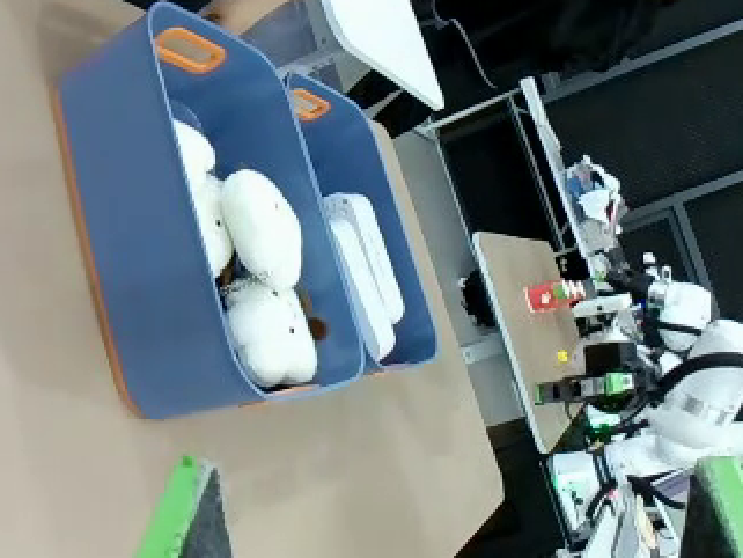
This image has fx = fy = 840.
**Question:** In a y-up frame laid over the photo, is the y component of the offset vector from the plush toy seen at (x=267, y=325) toward the fluffy white plush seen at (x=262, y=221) negative or positive?
**Answer:** positive

**Question:** A crop window starts centred on the image; to move it farther from the blue rectangular plastic basket seen at (x=163, y=320), should it slide right or left?
**Answer:** right

**Question:** With x increasing rightward, is the step dx from the image centre to the blue rectangular plastic basket seen at (x=163, y=320) positive?
**Answer:** no

